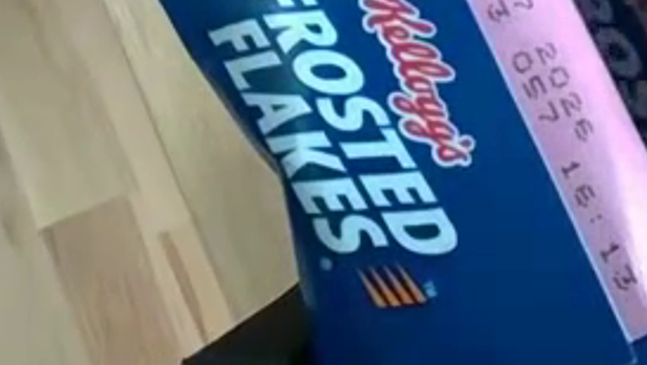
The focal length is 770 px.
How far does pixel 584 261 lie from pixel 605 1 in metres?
0.042

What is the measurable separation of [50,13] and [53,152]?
0.064m

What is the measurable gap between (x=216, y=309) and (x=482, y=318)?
27.9 cm

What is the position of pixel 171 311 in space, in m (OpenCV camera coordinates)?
(-0.063, 0.055, 0.342)

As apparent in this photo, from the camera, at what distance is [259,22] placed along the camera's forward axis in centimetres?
7.8

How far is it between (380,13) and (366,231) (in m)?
0.022

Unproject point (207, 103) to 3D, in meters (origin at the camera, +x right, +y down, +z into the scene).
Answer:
(-0.051, -0.036, 0.358)

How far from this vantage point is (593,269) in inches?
2.82

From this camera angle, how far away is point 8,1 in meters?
0.364

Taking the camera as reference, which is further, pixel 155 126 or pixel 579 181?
pixel 155 126

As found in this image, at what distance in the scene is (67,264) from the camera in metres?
0.345

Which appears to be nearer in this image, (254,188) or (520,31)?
(520,31)

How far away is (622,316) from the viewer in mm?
71

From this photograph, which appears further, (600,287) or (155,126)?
(155,126)

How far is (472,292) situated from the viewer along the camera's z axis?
0.073 metres

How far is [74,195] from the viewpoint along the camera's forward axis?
350 mm

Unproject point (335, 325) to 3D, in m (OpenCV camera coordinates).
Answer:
(0.001, 0.014, 0.075)

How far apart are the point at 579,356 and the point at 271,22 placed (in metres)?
0.044

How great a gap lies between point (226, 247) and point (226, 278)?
1.3cm

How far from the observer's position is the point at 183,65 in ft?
1.182

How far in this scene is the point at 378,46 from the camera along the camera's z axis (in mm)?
77
